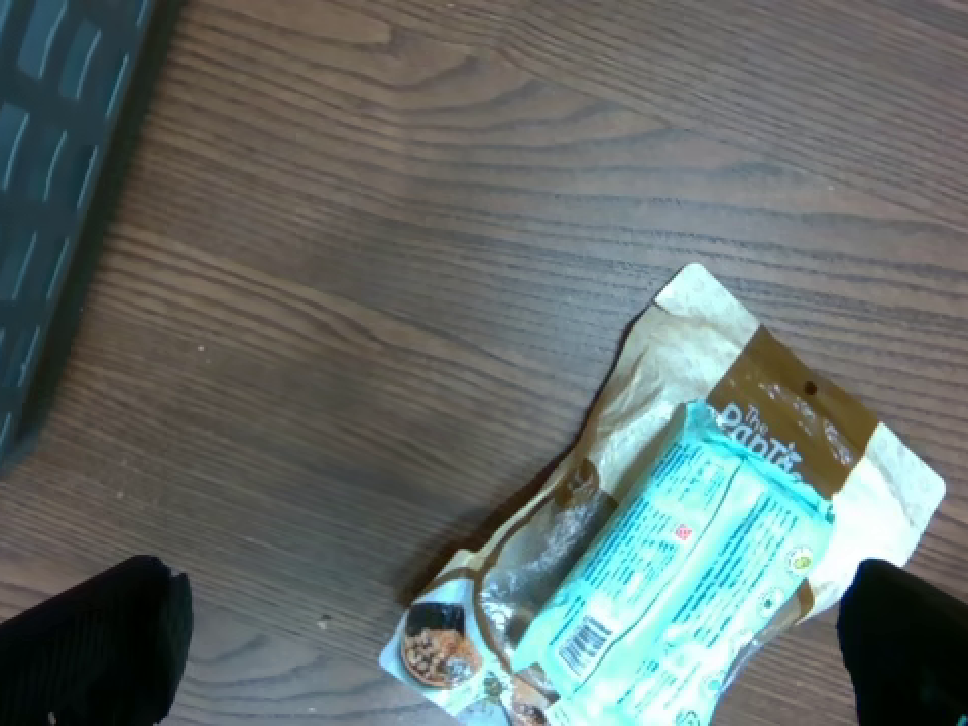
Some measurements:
If this photo were printed and then turned round through a half circle, which side would the teal packet at pixel column 702, row 555 be on, left or right? Left
In a per-half count of items, which half's total, right or left, does the teal packet at pixel column 702, row 555 not add to? Left
